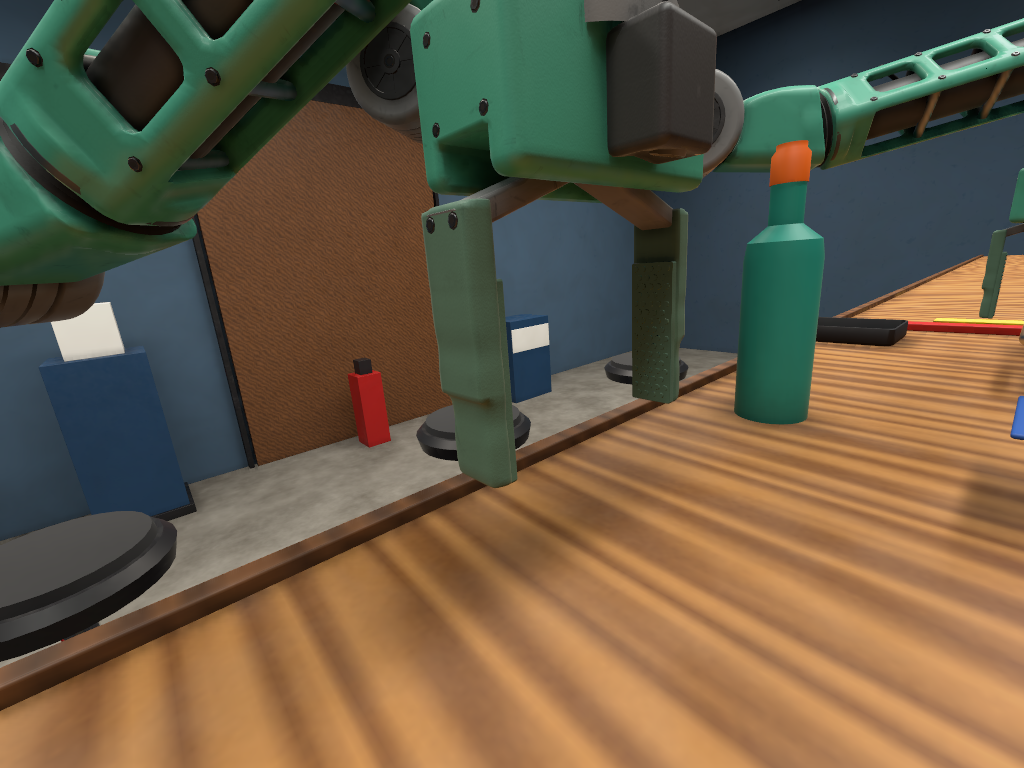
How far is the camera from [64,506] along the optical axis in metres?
2.44

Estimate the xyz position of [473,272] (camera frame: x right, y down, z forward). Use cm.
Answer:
(-1.1, -3.3, 13.0)

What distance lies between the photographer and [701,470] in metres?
0.32

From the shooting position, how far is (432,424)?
141.0 centimetres

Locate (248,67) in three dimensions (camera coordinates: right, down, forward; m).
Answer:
(-0.098, -0.118, 0.166)

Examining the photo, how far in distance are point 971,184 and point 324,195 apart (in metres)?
4.92

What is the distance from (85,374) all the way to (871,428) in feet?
9.43

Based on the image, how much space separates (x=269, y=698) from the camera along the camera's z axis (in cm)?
17.0

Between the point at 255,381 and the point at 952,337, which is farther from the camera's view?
the point at 255,381

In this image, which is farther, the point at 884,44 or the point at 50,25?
the point at 884,44

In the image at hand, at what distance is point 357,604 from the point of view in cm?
21.5

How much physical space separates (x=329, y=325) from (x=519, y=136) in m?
3.32

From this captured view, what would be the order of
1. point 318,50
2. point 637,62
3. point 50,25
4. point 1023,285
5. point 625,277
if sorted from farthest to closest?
1. point 625,277
2. point 1023,285
3. point 318,50
4. point 50,25
5. point 637,62

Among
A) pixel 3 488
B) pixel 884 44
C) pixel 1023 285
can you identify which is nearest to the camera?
pixel 1023 285

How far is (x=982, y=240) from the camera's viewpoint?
3519 mm

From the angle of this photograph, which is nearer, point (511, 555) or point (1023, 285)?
point (511, 555)

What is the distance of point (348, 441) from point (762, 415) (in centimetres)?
329.0

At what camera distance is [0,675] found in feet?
0.58

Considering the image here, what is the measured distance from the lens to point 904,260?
389.2 centimetres

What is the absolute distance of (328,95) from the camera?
115.33 inches

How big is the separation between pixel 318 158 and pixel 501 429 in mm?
3429

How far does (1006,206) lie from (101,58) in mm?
5221

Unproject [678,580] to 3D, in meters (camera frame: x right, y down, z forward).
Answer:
(0.080, 0.095, 0.215)
